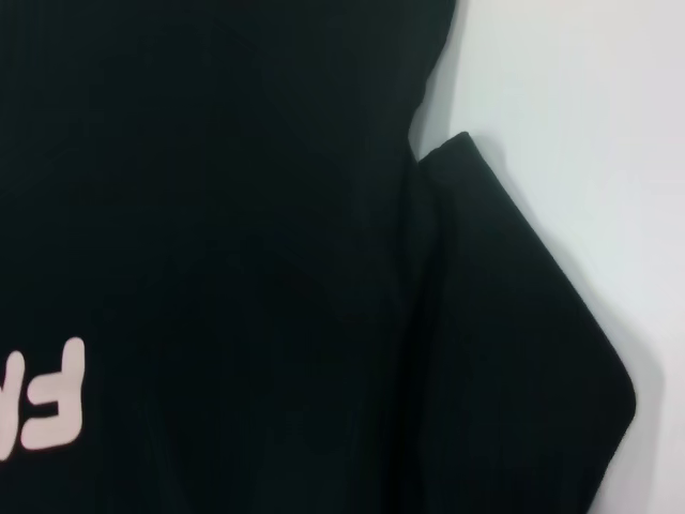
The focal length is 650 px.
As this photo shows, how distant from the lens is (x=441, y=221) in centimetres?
24.0

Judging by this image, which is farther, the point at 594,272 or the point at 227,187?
the point at 227,187

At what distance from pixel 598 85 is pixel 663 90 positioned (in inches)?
0.84

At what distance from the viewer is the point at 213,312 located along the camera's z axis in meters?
0.27

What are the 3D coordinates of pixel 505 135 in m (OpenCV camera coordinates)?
(0.059, -0.046, 0.244)

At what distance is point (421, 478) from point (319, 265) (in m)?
0.09

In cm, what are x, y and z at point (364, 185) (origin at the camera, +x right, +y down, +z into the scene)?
(0.6, -2.9, 26.0)

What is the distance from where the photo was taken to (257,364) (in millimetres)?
253

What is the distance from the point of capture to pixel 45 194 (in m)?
0.34

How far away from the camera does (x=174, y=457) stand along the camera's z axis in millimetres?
254

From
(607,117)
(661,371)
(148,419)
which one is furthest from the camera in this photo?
(148,419)

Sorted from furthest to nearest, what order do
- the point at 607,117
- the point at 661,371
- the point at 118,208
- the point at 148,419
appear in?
1. the point at 118,208
2. the point at 148,419
3. the point at 607,117
4. the point at 661,371

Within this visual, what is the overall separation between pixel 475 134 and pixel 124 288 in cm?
16.8

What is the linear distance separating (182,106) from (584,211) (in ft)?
0.65

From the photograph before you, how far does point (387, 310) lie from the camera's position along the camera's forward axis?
0.24m

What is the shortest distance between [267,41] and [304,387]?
0.17m

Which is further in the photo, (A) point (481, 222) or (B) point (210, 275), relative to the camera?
(B) point (210, 275)

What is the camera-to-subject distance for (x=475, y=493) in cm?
20.6

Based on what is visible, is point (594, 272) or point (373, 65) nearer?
point (594, 272)

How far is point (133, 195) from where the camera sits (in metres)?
0.31

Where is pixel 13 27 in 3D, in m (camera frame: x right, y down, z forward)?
(-0.208, -0.144, 0.405)

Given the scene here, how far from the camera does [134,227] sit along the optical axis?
1.002 feet

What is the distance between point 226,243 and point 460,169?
0.344ft
